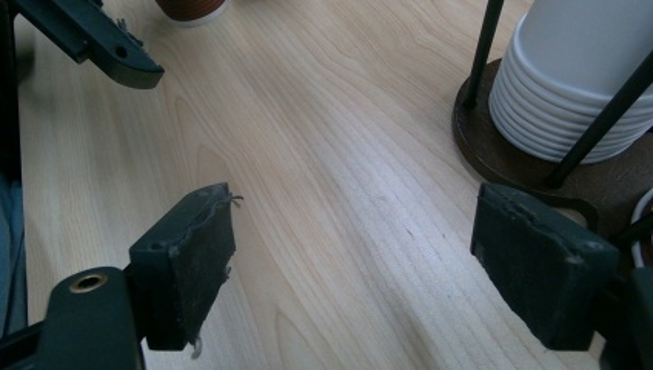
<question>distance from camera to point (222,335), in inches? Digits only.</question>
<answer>6.6</answer>
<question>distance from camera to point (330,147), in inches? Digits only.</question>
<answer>8.6</answer>
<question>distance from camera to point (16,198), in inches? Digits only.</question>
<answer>10.0</answer>
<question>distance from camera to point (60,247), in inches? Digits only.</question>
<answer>8.2</answer>
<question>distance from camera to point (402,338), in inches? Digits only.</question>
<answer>6.1</answer>
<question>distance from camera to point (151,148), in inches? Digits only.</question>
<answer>9.4</answer>
